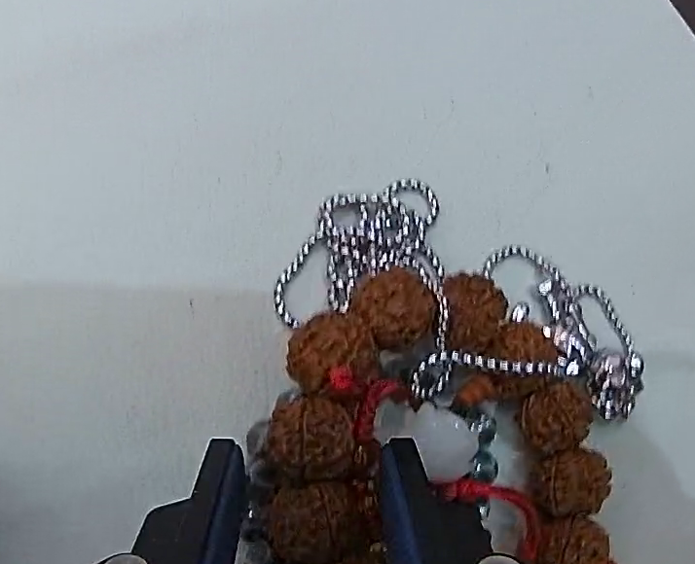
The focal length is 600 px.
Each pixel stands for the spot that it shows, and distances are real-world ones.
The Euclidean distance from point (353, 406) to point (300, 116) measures 0.084m.
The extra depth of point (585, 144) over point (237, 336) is 0.033m.
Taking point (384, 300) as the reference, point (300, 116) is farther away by 0.035m.
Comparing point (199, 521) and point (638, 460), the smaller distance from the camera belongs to point (199, 521).
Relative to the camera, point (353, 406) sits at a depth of 0.122m.
